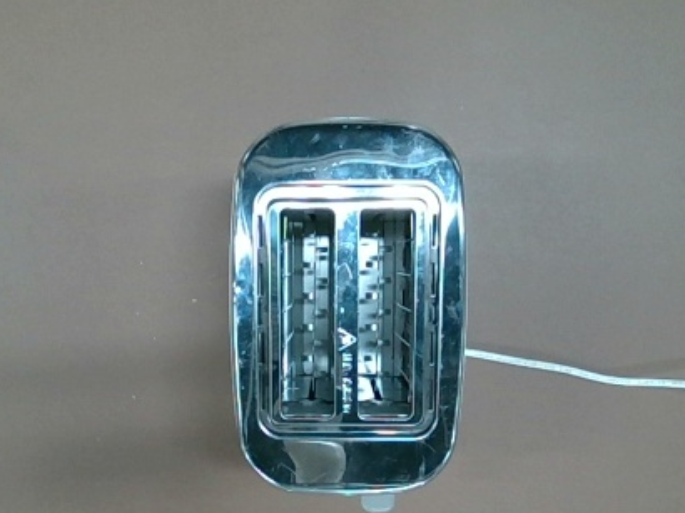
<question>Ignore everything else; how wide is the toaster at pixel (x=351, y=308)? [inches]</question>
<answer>about 6 inches</answer>
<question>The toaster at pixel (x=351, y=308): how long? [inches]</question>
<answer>about 10 inches</answer>
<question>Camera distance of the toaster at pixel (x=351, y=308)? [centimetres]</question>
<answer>about 43 centimetres</answer>
